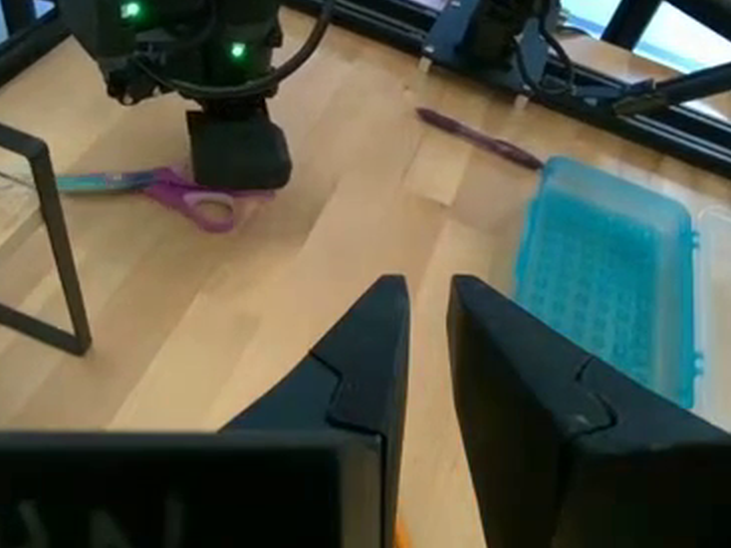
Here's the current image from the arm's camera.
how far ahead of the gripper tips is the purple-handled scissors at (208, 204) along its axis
Approx. 36.7 cm
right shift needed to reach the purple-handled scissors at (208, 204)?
No
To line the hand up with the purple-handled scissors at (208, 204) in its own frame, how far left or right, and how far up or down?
13.3 cm to the left, 11.7 cm down
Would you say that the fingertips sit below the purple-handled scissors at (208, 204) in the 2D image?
Yes
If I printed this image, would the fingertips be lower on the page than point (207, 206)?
Yes
